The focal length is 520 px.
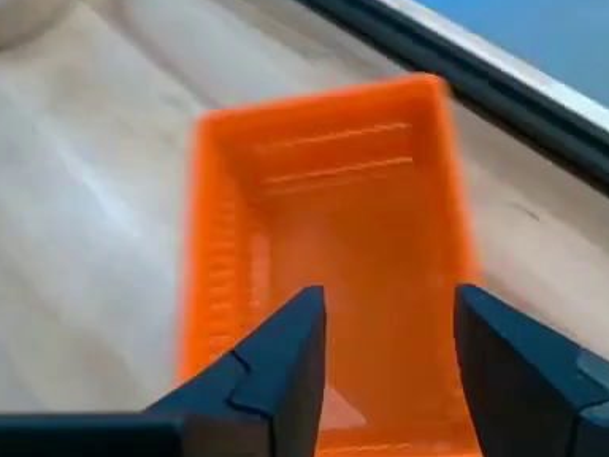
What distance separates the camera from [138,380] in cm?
27.6

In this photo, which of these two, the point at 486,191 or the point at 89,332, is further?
the point at 89,332

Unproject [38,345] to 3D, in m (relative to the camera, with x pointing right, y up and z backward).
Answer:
(-0.148, -0.065, -0.300)

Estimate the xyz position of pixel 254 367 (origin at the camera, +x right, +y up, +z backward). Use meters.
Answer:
(-0.006, -0.018, -0.069)

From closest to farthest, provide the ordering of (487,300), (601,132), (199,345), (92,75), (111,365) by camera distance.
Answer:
(487,300) → (199,345) → (601,132) → (111,365) → (92,75)

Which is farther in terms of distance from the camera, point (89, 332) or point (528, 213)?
point (89, 332)

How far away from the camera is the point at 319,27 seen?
34.1cm

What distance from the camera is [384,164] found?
0.273 metres

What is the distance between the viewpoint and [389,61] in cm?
31.5

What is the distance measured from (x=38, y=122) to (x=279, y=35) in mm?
179

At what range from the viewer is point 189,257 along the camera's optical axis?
0.733 feet

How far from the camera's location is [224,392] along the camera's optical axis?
0.207ft

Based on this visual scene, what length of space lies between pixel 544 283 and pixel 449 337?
5.3 cm

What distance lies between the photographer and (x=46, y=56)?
0.397 meters

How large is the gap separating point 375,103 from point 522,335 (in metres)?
0.179

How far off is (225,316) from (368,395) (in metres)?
0.076

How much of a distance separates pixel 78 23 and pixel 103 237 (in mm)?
191

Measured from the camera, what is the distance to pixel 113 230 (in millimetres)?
318

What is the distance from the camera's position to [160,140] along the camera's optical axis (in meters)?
0.336

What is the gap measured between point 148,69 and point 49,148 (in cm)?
8.5

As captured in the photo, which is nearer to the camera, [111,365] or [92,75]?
[111,365]

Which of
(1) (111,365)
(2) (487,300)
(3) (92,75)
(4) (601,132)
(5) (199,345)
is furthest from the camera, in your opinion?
(3) (92,75)

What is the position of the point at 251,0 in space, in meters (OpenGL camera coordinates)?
(-0.037, 0.162, -0.367)
